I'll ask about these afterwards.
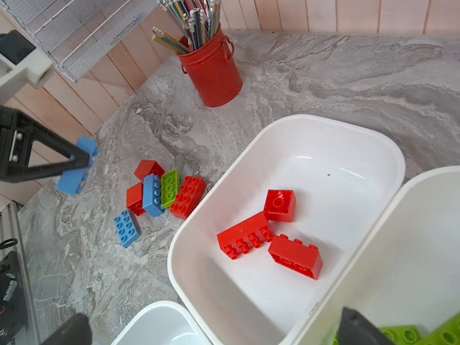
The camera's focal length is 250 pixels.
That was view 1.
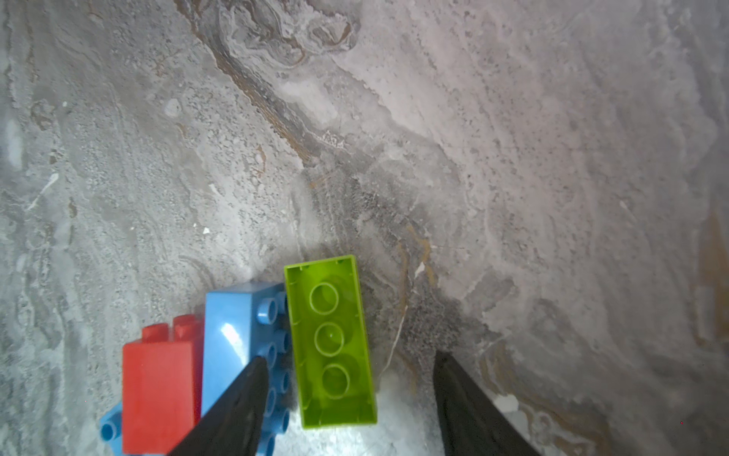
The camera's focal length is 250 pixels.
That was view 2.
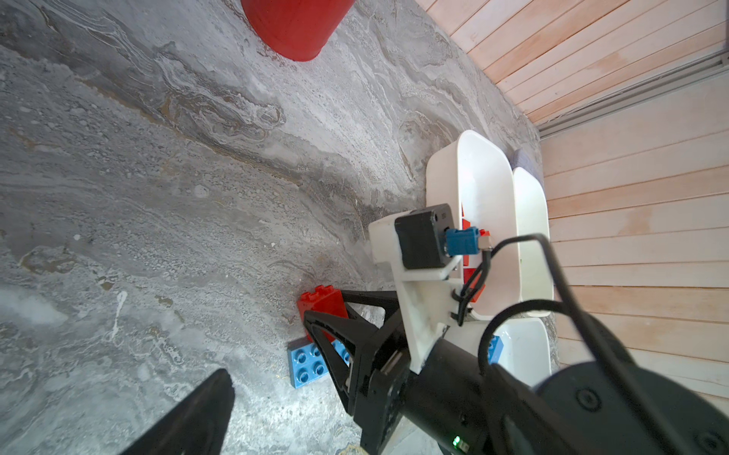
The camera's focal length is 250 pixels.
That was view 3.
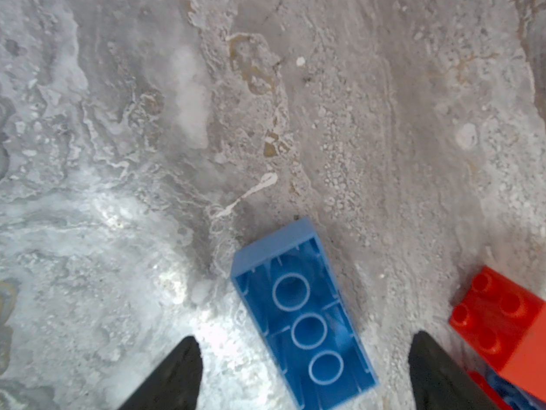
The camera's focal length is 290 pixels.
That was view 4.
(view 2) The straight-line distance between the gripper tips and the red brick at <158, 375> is 74 millimeters.
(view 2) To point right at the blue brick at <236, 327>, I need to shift 41 millimeters to the left and 10 millimeters up.
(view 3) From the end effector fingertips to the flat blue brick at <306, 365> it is 159 millimeters.
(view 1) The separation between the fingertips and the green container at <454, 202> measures 255 millimeters.
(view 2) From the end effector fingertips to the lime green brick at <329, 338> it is 19 millimeters.
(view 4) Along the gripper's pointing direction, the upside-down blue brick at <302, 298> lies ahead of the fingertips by 12 millimeters.
